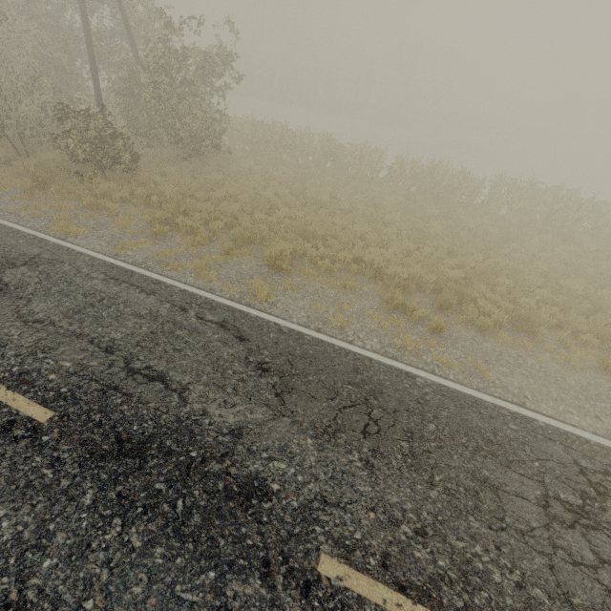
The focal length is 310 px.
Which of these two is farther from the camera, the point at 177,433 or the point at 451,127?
the point at 451,127

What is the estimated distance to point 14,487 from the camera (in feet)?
11.9

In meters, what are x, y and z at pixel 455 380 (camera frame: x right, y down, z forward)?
(3.07, 1.53, 6.25)

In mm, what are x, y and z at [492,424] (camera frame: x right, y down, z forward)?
(3260, 2076, 5336)

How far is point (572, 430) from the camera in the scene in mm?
5520

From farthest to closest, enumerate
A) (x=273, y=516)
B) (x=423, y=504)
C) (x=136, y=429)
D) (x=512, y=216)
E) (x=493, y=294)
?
(x=512, y=216)
(x=493, y=294)
(x=136, y=429)
(x=423, y=504)
(x=273, y=516)

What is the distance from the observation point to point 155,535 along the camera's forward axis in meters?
3.46

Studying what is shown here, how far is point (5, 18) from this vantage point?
1181cm

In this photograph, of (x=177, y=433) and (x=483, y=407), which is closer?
(x=177, y=433)

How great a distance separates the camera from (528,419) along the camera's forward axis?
18.2 feet

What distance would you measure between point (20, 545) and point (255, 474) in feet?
8.27

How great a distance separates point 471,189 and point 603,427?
12.8 metres

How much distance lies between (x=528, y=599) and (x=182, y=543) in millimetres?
3949

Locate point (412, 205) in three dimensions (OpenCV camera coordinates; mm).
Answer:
(4831, -4488, 13742)

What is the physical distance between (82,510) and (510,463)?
233 inches

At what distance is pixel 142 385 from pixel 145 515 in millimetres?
1934

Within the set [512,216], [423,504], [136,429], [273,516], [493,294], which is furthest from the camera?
[512,216]

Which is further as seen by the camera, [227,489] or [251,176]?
[251,176]

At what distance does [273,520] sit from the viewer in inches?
146

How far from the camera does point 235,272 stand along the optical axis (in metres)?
8.33

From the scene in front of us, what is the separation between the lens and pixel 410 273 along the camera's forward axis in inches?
341
